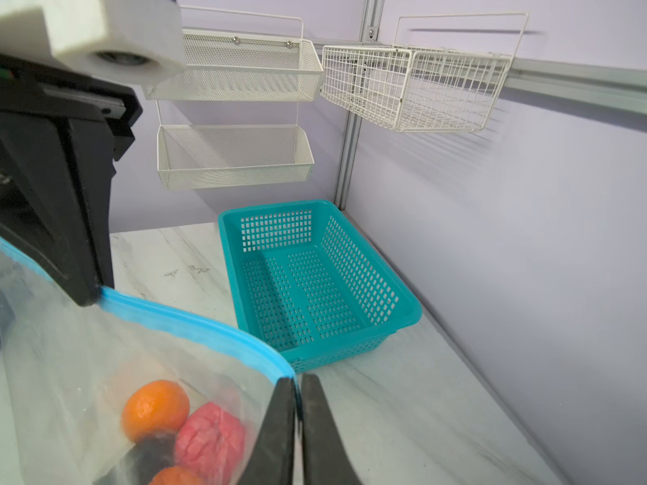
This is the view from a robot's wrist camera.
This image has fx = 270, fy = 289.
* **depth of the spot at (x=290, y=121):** 68.0 cm
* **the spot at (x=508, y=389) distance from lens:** 45.3 cm
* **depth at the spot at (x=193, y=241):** 63.0 cm
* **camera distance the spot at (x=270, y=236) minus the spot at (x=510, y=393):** 16.8 cm
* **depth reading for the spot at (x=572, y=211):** 35.5 cm
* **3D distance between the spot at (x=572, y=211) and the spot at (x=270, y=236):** 49.4 cm
